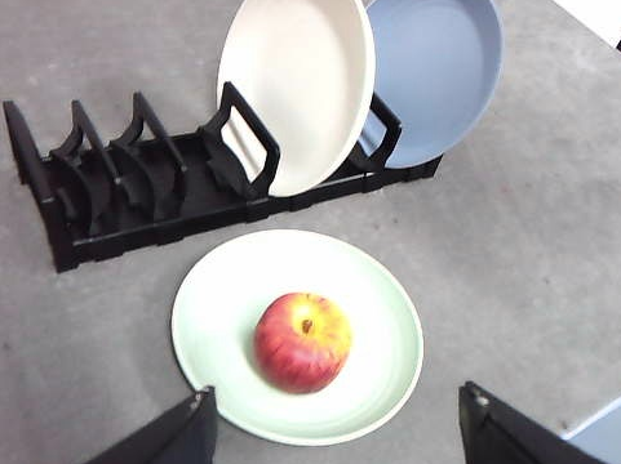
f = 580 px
The estimated width of the cream-white plate near (223, 294) is 20 cm.
The apple near (301, 333) is roughly 7 cm across.
The cream-white plate near (223, 294) sits 48 cm from the camera.
